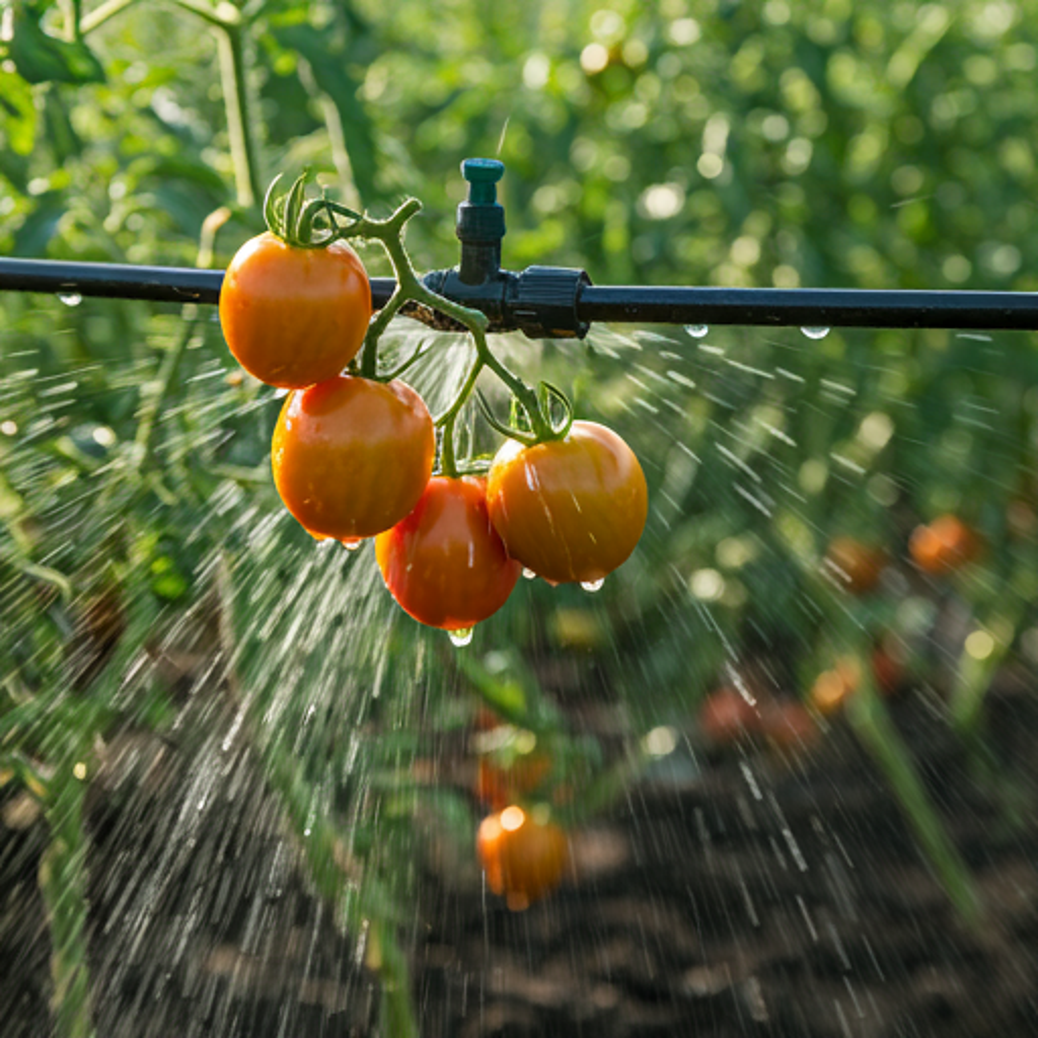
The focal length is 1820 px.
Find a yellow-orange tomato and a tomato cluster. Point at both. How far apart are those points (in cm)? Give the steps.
Yellow-orange tomato: pixel (351, 455), depth ≈ 50.8 cm
Tomato cluster: pixel (394, 447), depth ≈ 51.3 cm
Gap across the image ≈ 1.2 cm
Depth gap = 51.3 - 50.8 = 0.5 cm
Total distance = √(gap across the image² + depth gap²) = √(1.2² + 0.5²) = 1.3 cm
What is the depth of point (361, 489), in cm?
51.4
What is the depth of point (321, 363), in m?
0.51
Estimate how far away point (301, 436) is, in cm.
51.9
